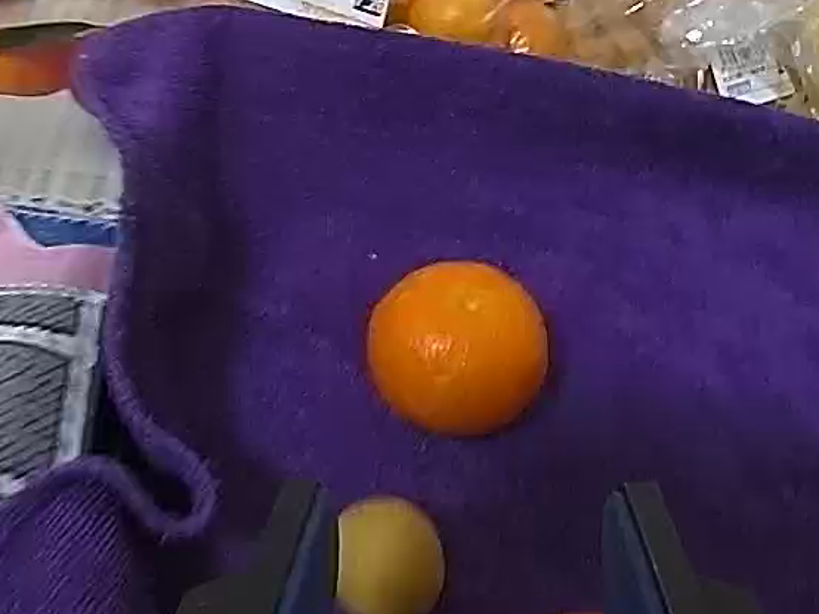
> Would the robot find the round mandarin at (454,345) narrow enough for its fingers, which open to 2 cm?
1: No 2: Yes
1
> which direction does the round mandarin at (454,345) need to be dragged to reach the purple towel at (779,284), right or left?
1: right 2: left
1
